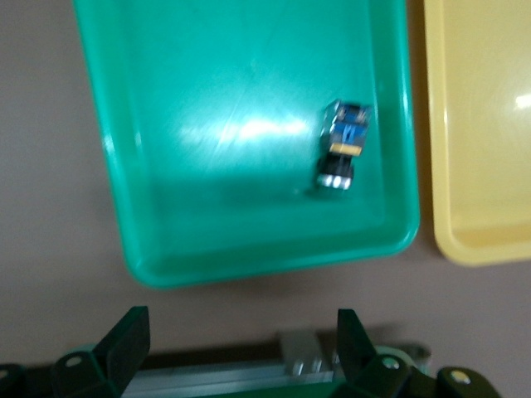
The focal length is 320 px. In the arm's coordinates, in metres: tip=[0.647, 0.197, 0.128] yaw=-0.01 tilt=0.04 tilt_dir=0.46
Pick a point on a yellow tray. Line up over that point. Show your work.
Yellow tray: at (478, 39)
Going straight down, the gripper lands at: (249, 255)
Gap right in the image ≈ 0.204 m
Gap up in the image ≈ 0.187 m
Image right, in the arm's axes = (cos(yaw), sin(yaw)) = (cos(-0.01), sin(-0.01)) = (1.000, -0.010)
Image up, in the arm's axes = (-sin(yaw), cos(yaw)) = (0.010, 1.000)
Move = gap right · image right + gap up · image up = 0.204 · (1.000, -0.010) + 0.187 · (0.010, 1.000) = (0.206, 0.185) m
Goal = tip + move = (0.647, 0.197) + (0.206, 0.185) = (0.853, 0.382) m
Distance to move = √(0.206² + 0.185²) = 0.277 m
Already lined up (within 0.02 m)? 0.277 ≥ 0.02, so no
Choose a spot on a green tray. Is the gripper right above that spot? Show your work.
Green tray: at (214, 90)
Going straight down, the gripper lands at: (249, 255)
Gap right in the image ≈ -0.027 m
Gap up in the image ≈ 0.143 m
Image right, in the arm's axes = (cos(yaw), sin(yaw)) = (cos(-0.01), sin(-0.01)) = (1.000, -0.010)
Image up, in the arm's axes = (-sin(yaw), cos(yaw)) = (0.010, 1.000)
Move = gap right · image right + gap up · image up = -0.027 · (1.000, -0.010) + 0.143 · (0.010, 1.000) = (-0.026, 0.143) m
Goal = tip + move = (0.647, 0.197) + (-0.026, 0.143) = (0.621, 0.340) m
Distance to move = √((-0.026)² + 0.143²) = 0.145 m
Lined up (within 0.02 m)? 0.145 ≥ 0.02, so no
